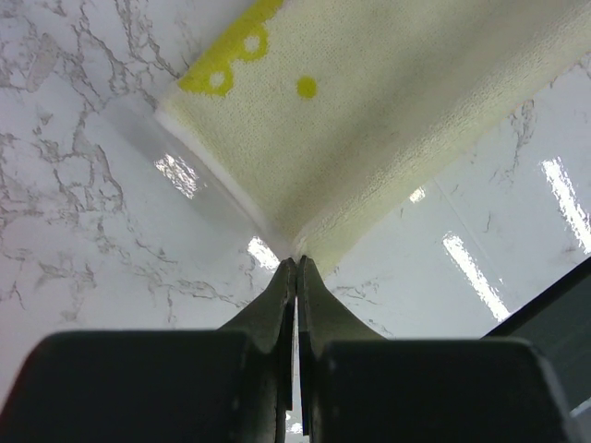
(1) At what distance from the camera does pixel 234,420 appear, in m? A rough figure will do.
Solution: around 0.03 metres
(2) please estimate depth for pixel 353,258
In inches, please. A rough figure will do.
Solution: around 9 inches
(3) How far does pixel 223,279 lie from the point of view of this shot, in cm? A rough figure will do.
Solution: around 21 centimetres
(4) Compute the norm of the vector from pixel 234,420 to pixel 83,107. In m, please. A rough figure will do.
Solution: around 0.18 metres
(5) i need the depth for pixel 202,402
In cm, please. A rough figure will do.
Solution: around 3 centimetres
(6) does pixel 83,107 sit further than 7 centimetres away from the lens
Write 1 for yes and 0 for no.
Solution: 1
